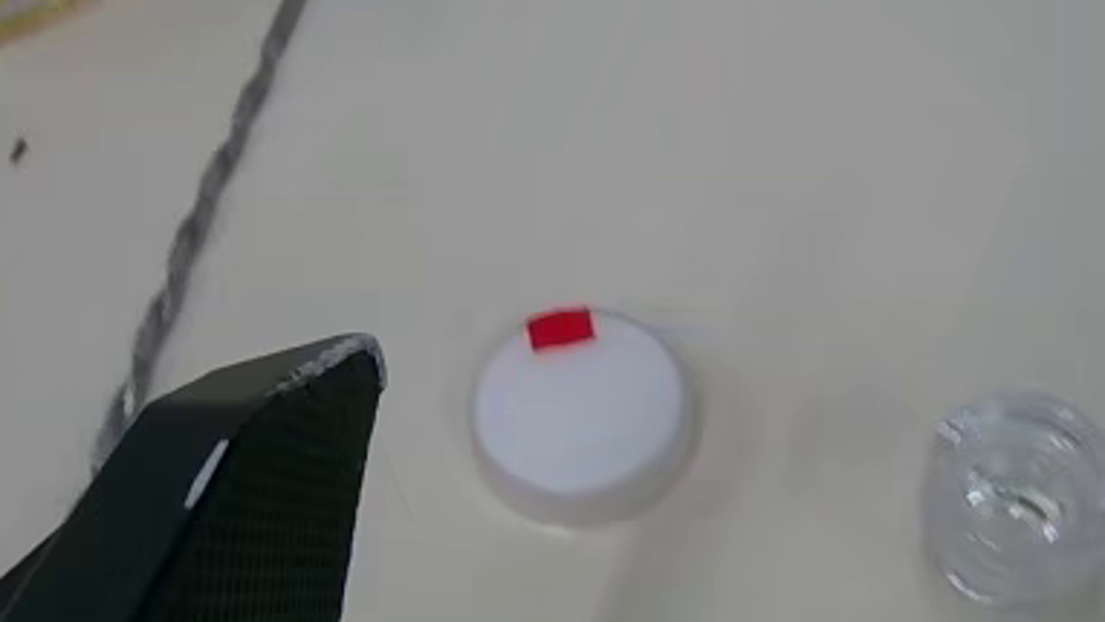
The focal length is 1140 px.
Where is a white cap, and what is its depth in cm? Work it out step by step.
Position in the image: (574, 415)
Opposite edges: (470, 415), (695, 415)
Span in pixels = 695 − 470 = 225 px
True span ≈ 3.9 cm
Depth = focal length × true span ÷ span in pixels = 1140 × 3.9 ÷ 225 = 19.8 cm
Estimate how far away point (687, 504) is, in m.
0.19
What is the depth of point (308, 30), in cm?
27.8
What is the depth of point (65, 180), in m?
0.25
